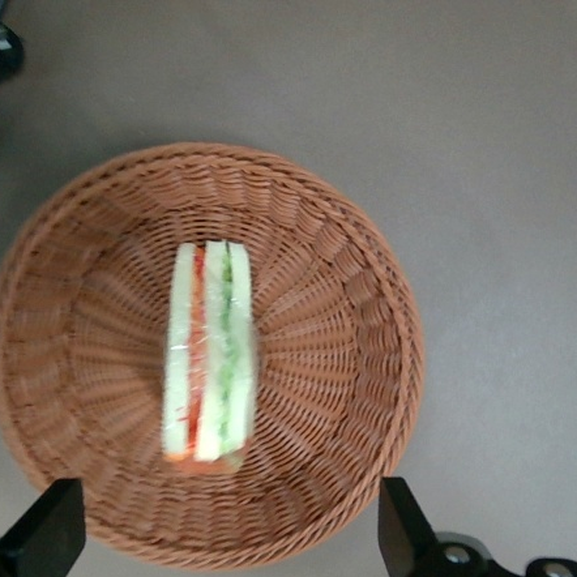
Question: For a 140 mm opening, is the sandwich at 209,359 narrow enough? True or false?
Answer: true

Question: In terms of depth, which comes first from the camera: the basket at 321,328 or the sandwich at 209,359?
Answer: sandwich

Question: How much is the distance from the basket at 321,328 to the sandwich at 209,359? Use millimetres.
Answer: 102

